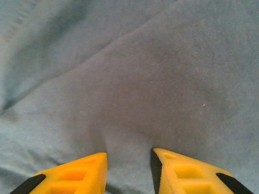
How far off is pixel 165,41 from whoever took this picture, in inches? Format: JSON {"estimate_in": 2.8}
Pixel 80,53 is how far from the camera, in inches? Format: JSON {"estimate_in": 3.2}
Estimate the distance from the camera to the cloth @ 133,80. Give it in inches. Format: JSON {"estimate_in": 3.2}
